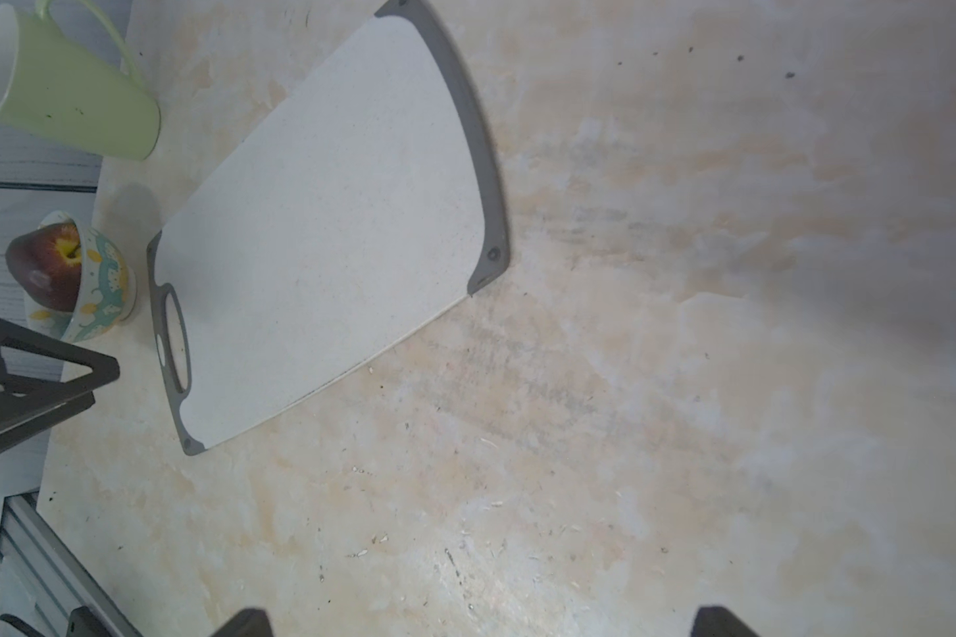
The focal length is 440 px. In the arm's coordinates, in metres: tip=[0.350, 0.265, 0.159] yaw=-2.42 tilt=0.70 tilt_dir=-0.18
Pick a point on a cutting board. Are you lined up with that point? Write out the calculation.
Cutting board: at (339, 232)
Where the gripper would land if it went straight down: (614, 483)
Error right in the picture ≈ -0.186 m
Error up in the picture ≈ 0.143 m
Picture right, in the arm's axes = (cos(yaw), sin(yaw)) = (cos(-2.42), sin(-2.42)) = (-0.751, -0.661)
Picture up, in the arm's axes = (-sin(yaw), cos(yaw)) = (0.661, -0.751)
Move = error right × picture right + error up × picture up = -0.186 × (-0.751, -0.661) + 0.143 × (0.661, -0.751) = (0.234, 0.016) m
New position = tip + move = (0.350, 0.265) + (0.234, 0.016) = (0.584, 0.281) m
Distance to move = √(0.234² + 0.016²) = 0.235 m
Lined up (within 0.02 m)? 0.235 ≥ 0.02, so no
